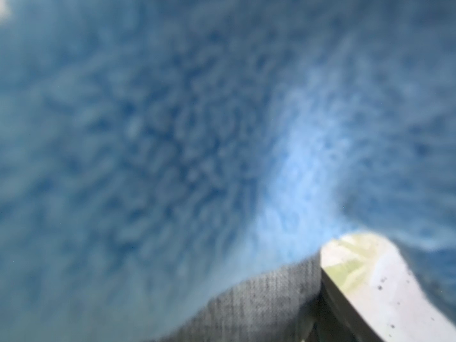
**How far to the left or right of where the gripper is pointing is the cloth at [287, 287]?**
1.6 centimeters to the right, roughly.

